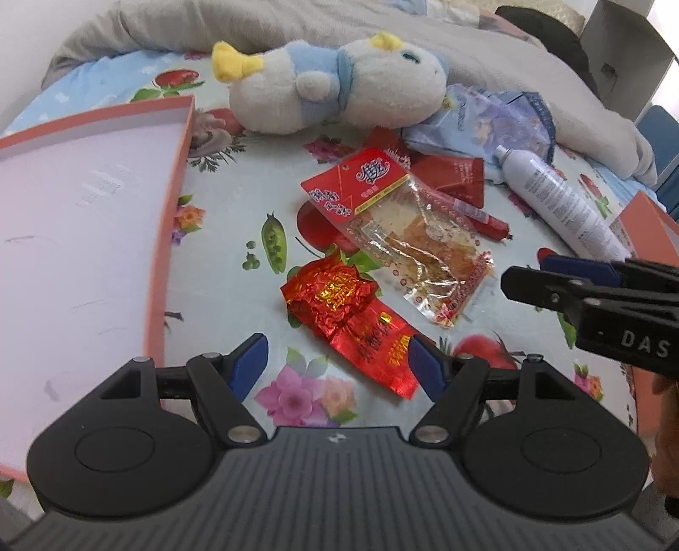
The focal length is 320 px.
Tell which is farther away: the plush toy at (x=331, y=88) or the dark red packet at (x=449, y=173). dark red packet
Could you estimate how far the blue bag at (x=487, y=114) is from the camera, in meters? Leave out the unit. 0.341
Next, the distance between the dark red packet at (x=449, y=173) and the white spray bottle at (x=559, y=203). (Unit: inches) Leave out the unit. 5.9
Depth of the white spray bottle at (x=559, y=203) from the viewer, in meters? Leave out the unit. 0.306
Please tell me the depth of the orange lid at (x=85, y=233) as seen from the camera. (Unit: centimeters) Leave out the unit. 19.2
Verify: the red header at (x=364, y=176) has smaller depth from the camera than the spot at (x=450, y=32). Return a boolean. True
